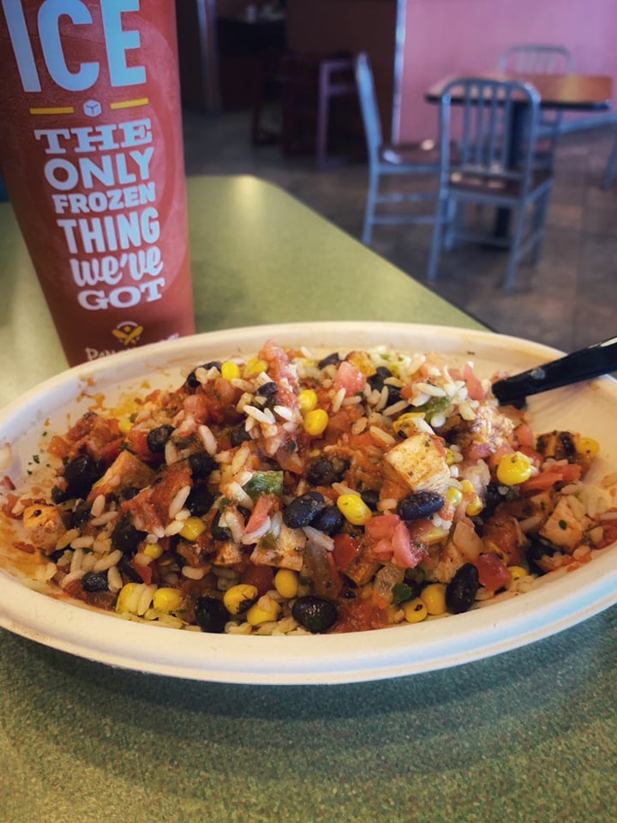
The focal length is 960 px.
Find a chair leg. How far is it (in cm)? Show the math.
Position in the image: (515, 249)
Opposite edges: (506, 291), (522, 205)
Apparent size = sqrt((522 - 506)**2 + (291 - 205)**2) = 87 px
Actual size ~ 34.9 cm
Distance from the camera = focal length * actual size / apparent size = 960 * 34.9 / 87 = 385.1 cm
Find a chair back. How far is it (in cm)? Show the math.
Position in the image: (489, 130)
Opposite edges: (487, 184), (492, 80)
Apparent size = sqrt((492 - 487)**2 + (184 - 80)**2) = 104 px
Actual size ~ 42.0 cm
Distance from the camera = focal length * actual size / apparent size = 960 * 42.0 / 104 = 387.7 cm
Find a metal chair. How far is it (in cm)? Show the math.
Position in the image: (490, 167)
Opposite edges: (490, 80), (504, 289)
Apparent size = sqrt((504 - 490)**2 + (289 - 80)**2) = 209 px
Actual size ~ 83.8 cm
Distance from the camera = focal length * actual size / apparent size = 960 * 83.8 / 209 = 384.9 cm
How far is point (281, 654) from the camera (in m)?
1.30
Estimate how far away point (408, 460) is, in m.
1.44
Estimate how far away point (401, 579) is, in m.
1.43
